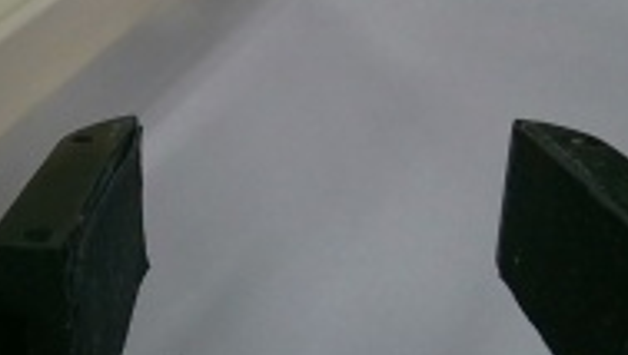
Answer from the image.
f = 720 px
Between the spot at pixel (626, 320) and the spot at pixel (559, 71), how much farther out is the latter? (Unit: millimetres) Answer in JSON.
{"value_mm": 170}

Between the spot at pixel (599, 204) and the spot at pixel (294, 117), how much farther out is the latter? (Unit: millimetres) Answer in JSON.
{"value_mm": 115}

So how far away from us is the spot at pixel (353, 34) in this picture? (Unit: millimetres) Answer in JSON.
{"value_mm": 226}

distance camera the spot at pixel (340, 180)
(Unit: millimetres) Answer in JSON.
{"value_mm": 197}

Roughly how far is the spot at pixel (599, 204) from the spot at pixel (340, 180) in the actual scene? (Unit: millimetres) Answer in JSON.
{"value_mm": 114}

